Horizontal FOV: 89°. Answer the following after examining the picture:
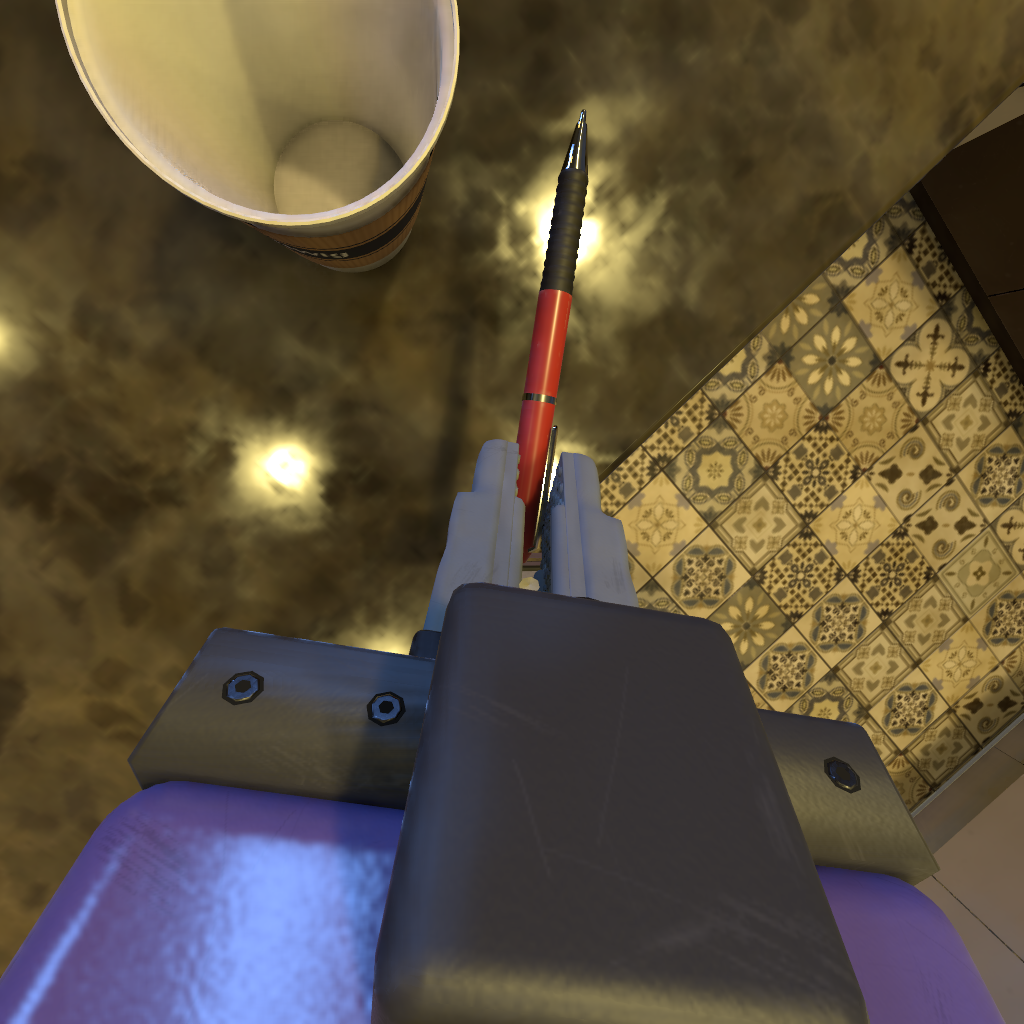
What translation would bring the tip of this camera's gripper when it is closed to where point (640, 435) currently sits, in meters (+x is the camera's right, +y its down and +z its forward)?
(0.061, -0.032, 0.114)

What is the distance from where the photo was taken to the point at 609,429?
269mm

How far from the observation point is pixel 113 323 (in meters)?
0.228

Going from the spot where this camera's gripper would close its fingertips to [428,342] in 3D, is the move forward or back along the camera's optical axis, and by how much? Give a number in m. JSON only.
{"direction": "forward", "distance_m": 0.090}

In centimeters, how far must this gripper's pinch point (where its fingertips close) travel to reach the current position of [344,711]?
10.2

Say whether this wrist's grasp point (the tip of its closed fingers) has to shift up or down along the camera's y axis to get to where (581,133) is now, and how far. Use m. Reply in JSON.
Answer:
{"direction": "up", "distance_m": 0.100}

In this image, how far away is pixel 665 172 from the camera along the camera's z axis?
0.248 meters

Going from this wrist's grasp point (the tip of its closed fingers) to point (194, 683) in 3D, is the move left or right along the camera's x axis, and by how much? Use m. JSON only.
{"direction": "left", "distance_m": 0.045}

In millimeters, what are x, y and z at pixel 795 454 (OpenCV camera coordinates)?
(733, -149, 1352)

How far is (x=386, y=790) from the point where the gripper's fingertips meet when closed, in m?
0.109

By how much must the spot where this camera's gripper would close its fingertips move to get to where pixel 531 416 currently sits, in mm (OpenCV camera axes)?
(0, -20, -3)

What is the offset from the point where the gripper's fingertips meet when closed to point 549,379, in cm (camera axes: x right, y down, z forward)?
(0.5, -3.1, -0.4)

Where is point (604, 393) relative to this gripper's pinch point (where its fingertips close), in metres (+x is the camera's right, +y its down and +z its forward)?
(0.041, -0.052, 0.107)

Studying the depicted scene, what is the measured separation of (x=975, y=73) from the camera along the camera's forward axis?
0.260 metres

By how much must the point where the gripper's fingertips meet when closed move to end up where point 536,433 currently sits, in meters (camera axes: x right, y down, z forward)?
(0.001, -0.015, -0.003)

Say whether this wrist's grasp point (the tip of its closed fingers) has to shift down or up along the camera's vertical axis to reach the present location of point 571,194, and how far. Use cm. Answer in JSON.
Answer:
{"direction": "up", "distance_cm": 8.2}

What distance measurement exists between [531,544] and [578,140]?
117 millimetres

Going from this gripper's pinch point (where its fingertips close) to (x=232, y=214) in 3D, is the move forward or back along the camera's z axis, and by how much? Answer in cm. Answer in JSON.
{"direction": "back", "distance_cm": 2.8}
